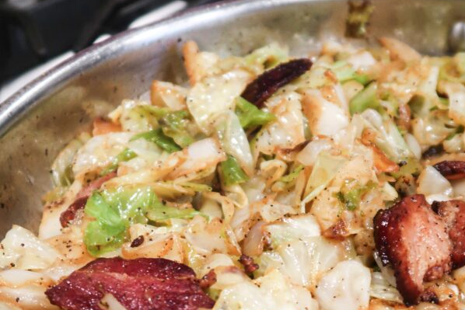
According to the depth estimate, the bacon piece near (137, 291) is 36 centimeters from the camera.
